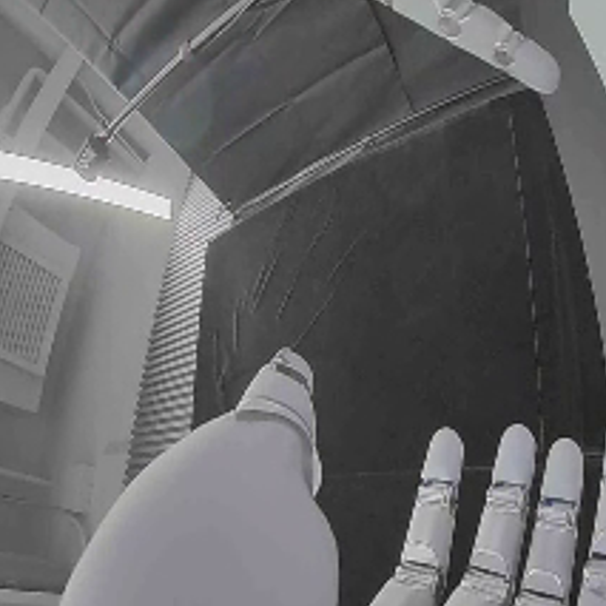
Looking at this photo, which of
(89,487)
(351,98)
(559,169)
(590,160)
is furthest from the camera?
(89,487)

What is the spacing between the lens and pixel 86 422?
2.103 m

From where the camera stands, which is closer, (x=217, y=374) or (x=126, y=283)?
(x=217, y=374)

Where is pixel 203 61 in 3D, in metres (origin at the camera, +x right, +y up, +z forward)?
(-0.320, 0.642, 1.208)

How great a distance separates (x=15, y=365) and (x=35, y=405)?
0.227 m

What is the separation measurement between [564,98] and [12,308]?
251.5cm

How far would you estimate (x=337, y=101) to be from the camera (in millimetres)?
1280

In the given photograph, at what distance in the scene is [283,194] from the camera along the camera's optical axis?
1.449 m

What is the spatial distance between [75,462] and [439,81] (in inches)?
93.72

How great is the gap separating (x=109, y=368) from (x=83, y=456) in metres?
0.453

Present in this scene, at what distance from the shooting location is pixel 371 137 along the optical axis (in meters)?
1.340

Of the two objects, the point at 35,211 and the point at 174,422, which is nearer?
the point at 174,422

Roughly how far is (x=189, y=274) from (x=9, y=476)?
1432 mm

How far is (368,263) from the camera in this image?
1065mm

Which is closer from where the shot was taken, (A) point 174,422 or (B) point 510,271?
(B) point 510,271

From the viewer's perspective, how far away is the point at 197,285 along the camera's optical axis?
5.618 ft

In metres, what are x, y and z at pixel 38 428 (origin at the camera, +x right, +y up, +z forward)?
(-1.604, -0.508, 1.990)

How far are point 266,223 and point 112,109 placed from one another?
185.4 centimetres

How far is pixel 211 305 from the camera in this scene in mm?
1552

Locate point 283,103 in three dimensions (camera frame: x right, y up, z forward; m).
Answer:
(-0.070, 0.546, 1.302)

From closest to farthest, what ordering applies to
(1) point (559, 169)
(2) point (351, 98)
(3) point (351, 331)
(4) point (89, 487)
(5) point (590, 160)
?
(5) point (590, 160) → (1) point (559, 169) → (3) point (351, 331) → (2) point (351, 98) → (4) point (89, 487)

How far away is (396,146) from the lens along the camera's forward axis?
44.60 inches

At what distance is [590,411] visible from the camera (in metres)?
0.580
